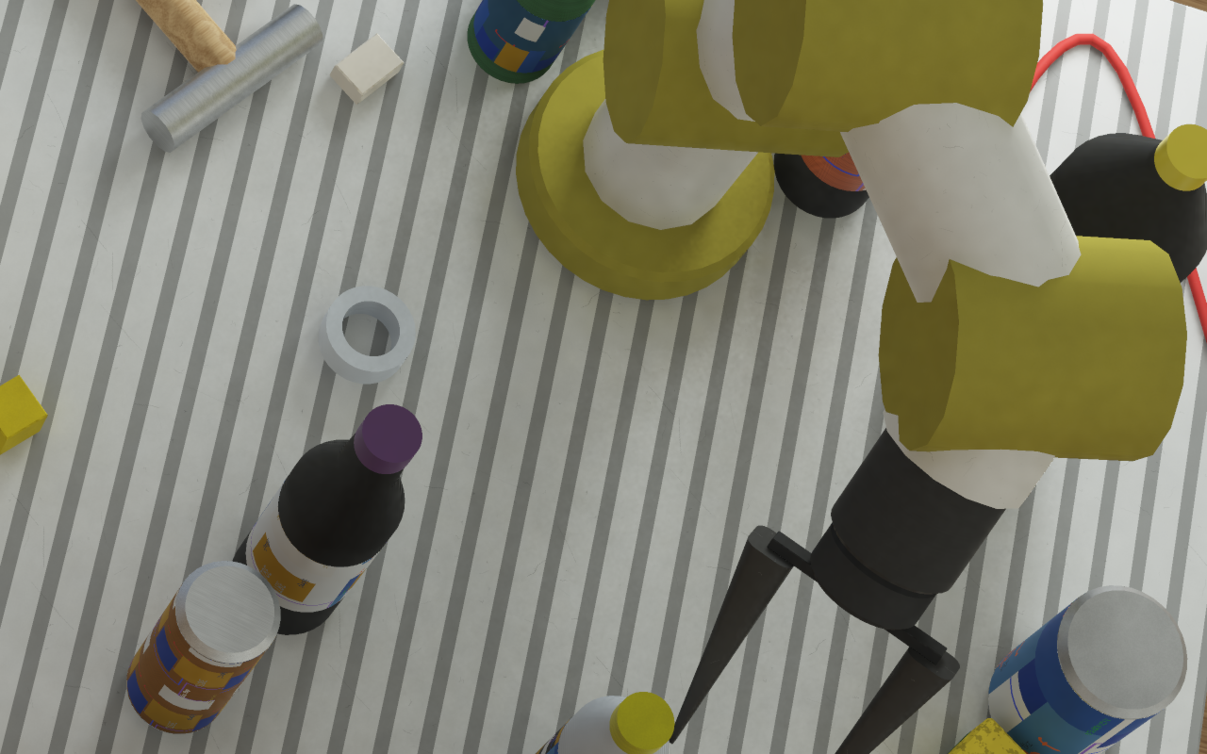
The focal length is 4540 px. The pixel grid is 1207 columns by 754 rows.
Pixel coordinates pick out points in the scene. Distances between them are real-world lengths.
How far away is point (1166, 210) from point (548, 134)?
14.67 inches

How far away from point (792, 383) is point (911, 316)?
1.060 feet

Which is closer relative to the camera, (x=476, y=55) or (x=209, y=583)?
(x=209, y=583)

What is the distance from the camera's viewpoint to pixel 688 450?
2.491 metres

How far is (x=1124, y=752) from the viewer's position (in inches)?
98.53

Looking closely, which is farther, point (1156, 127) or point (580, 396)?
point (1156, 127)

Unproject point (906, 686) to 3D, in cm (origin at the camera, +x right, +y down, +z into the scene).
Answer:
(15.2, 15.5, 227.0)

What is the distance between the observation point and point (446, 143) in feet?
8.248

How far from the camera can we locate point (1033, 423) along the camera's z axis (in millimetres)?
2172

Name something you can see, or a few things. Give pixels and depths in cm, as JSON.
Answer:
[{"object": "can", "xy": [203, 647], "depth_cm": 222.8}]

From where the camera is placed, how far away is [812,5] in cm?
209.8

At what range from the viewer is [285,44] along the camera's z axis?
2478mm

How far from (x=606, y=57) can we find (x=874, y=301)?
0.824 feet

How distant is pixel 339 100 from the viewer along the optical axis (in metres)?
2.504

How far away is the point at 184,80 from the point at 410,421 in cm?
36.7

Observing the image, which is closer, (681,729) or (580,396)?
(681,729)

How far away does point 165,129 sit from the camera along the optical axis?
2442 millimetres

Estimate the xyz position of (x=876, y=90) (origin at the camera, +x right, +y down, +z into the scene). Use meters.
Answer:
(0.128, -0.134, 2.121)
